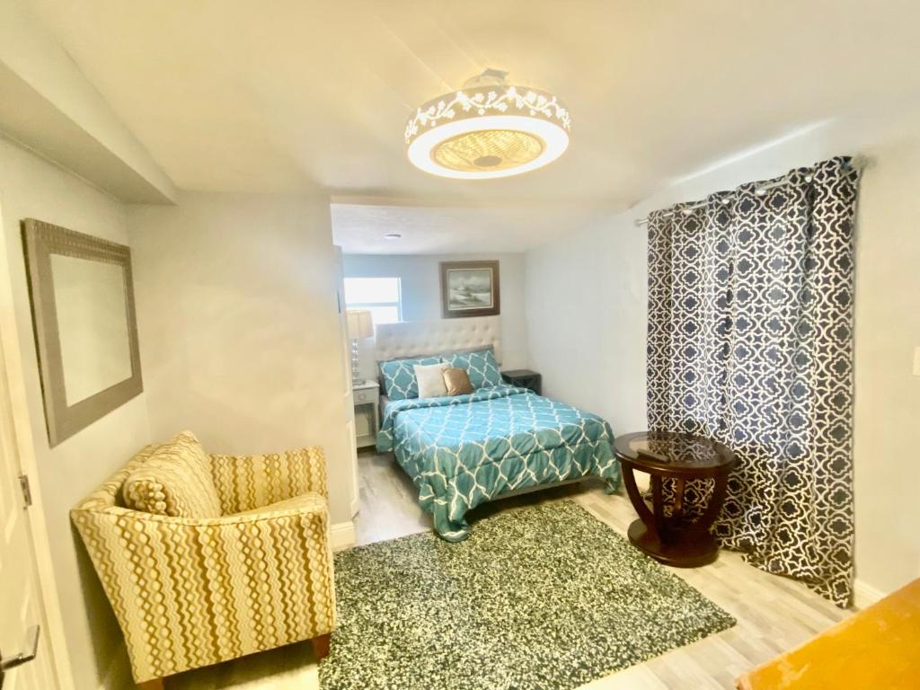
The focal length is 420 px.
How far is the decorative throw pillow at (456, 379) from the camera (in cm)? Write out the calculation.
Edge pixels: (443, 381), (470, 381)
True size ≈ 26.3 cm
Apparent size = 470 - 443 = 27 px
Depth = focal length × true size / apparent size = 420 × 26.3 / 27 = 409.1 cm
